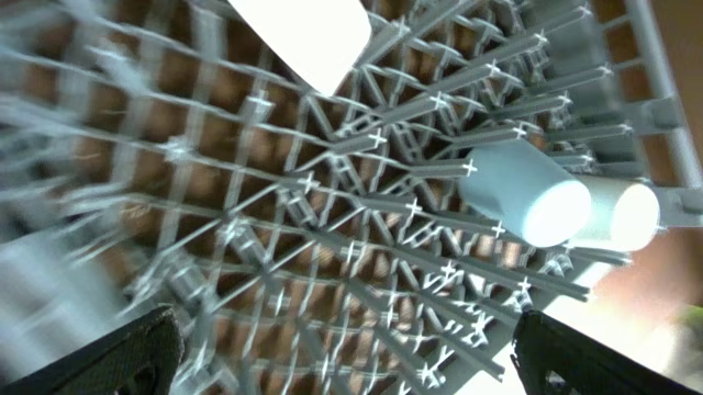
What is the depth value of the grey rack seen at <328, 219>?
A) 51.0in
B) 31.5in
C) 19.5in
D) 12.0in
D
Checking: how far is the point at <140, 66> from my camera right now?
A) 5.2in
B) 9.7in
B
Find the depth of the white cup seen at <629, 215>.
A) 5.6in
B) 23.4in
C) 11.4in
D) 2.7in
C
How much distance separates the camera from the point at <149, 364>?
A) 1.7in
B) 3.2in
B
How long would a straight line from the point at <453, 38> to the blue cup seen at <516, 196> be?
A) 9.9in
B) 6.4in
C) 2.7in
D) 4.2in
B
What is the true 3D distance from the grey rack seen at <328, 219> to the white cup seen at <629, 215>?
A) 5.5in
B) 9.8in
B
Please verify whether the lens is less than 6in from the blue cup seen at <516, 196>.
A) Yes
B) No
B
